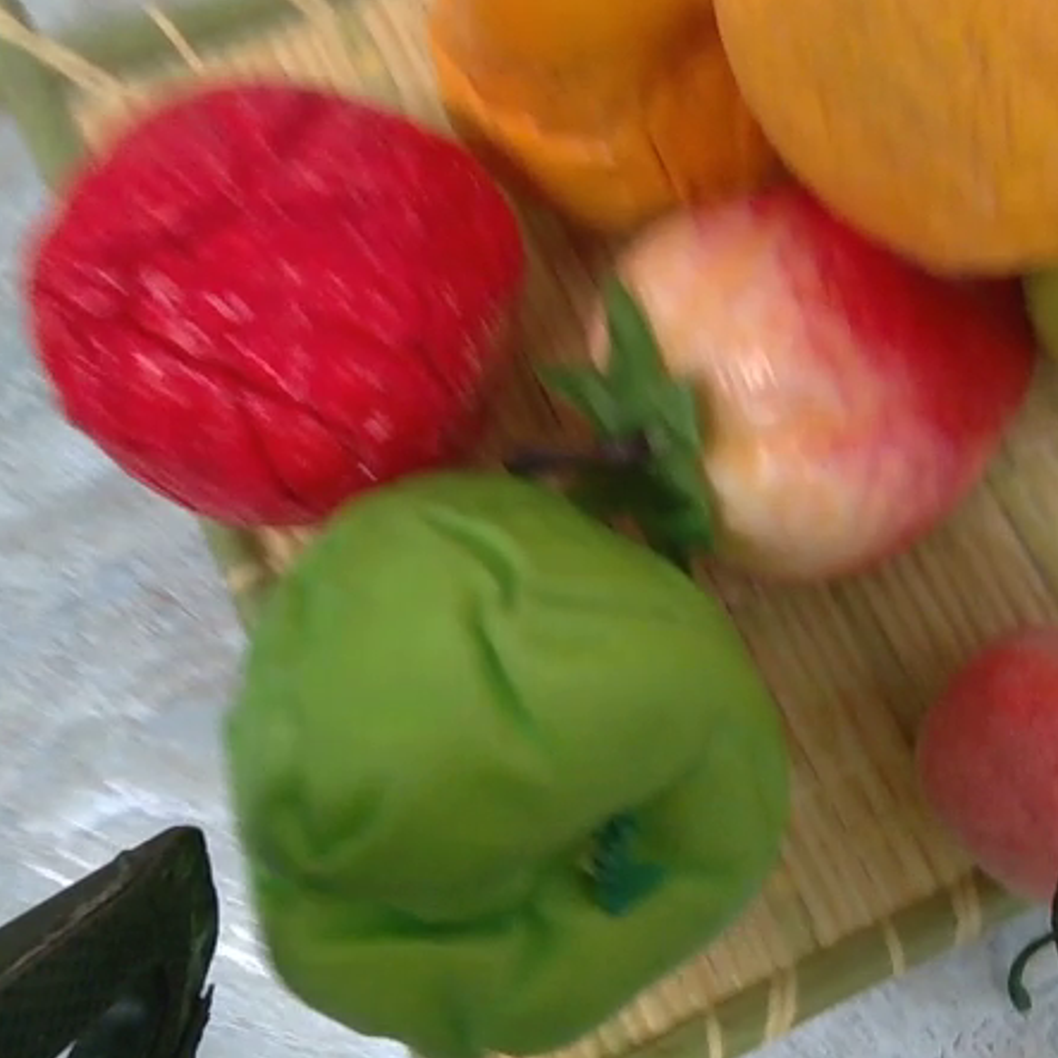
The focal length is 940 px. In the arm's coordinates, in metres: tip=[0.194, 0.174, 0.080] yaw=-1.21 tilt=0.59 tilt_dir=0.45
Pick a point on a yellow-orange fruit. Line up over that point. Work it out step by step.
Yellow-orange fruit: at (1016, 115)
Spot straight below the gripper: (640, 865)
Error right in the image ≈ 0.037 m
Error up in the image ≈ 0.074 m
Image right, in the arm's axes = (cos(yaw), sin(yaw)) = (cos(-1.21), sin(-1.21)) = (0.353, -0.936)
Image up, in the arm's axes = (-sin(yaw), cos(yaw)) = (0.936, 0.353)
Move = error right · image right + error up · image up = 0.037 · (0.353, -0.936) + 0.074 · (0.936, 0.353) = (0.082, -0.009) m
Goal = tip + move = (0.194, 0.174) + (0.082, -0.009) = (0.276, 0.165) m
Length of the move = √(0.082² + (-0.009)²) = 0.082 m
Lined up before moving (within 0.02 m)? 0.082 ≥ 0.02, so no
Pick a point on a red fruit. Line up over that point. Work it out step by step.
Red fruit: at (278, 283)
Spot straight below the gripper: (640, 865)
Error right in the image ≈ -0.044 m
Error up in the image ≈ 0.067 m
Image right, in the arm's axes = (cos(yaw), sin(yaw)) = (cos(-1.21), sin(-1.21)) = (0.353, -0.936)
Image up, in the arm's axes = (-sin(yaw), cos(yaw)) = (0.936, 0.353)
Move = error right · image right + error up · image up = -0.044 · (0.353, -0.936) + 0.067 · (0.936, 0.353) = (0.047, 0.065) m
Goal = tip + move = (0.194, 0.174) + (0.047, 0.065) = (0.241, 0.239) m
Length of the move = √(0.047² + 0.065²) = 0.080 m
Lined up before moving (within 0.02 m)? 0.080 ≥ 0.02, so no
